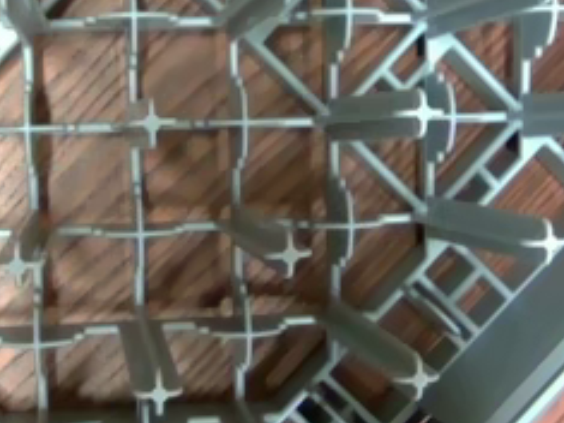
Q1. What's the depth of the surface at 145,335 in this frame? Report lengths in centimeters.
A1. Roughly 28.1 cm from the viewpoint.

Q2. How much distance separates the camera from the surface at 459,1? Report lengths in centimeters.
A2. It's 26.1 cm away.

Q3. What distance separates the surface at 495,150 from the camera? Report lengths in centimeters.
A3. I'd estimate 30.9 cm.

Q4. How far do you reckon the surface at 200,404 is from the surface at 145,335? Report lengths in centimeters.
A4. 4.2 cm

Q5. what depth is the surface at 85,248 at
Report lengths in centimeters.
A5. Depth: 29.2 cm.

